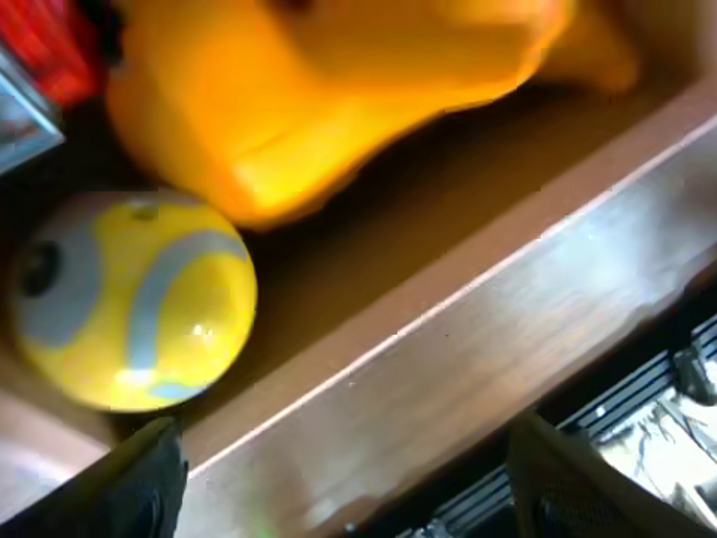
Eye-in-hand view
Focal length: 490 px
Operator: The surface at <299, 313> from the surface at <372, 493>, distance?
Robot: 25.5cm
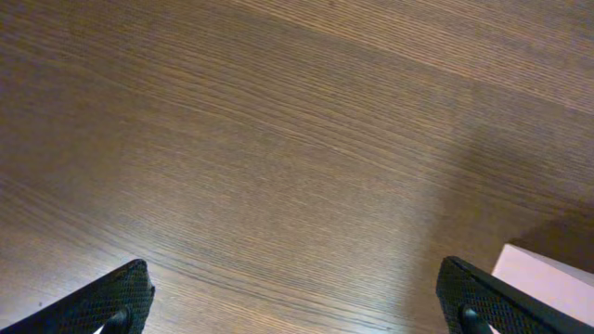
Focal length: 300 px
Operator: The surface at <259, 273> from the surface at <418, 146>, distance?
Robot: 19.9cm
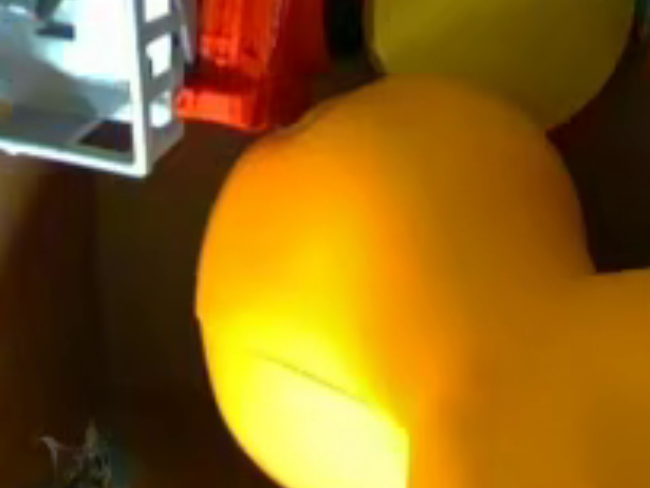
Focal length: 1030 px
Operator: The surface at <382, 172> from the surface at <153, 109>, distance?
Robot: 3.1cm
